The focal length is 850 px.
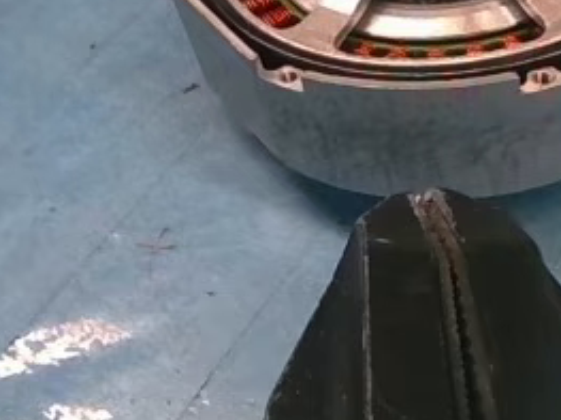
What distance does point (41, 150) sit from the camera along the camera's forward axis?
173mm

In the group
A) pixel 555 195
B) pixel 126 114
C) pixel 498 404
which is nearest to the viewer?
pixel 498 404

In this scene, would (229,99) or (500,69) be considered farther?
(229,99)

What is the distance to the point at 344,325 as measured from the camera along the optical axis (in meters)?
0.076

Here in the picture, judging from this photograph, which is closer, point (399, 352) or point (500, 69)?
point (399, 352)

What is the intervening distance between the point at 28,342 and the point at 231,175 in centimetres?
4.5

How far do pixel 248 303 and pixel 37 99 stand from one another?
0.247 feet

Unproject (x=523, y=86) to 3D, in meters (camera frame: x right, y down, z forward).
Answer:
(0.034, -0.017, 0.117)

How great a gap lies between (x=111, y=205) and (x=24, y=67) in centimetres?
5.2

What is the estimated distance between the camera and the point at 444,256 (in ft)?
0.266

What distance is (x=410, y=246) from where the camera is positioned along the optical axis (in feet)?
0.271

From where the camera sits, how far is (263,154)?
6.26 inches

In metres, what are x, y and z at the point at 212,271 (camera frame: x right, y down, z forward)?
(-0.011, 0.010, 0.145)

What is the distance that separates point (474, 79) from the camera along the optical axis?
116 mm

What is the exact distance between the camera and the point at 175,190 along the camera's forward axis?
15.8cm

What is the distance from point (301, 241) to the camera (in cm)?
14.5

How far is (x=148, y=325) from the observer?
0.142 metres

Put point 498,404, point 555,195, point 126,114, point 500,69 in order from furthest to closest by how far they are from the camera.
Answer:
point 126,114
point 555,195
point 500,69
point 498,404

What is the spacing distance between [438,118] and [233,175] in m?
0.049

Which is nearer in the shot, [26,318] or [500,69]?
[500,69]

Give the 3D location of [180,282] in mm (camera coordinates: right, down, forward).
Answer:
(-17, 12, 146)
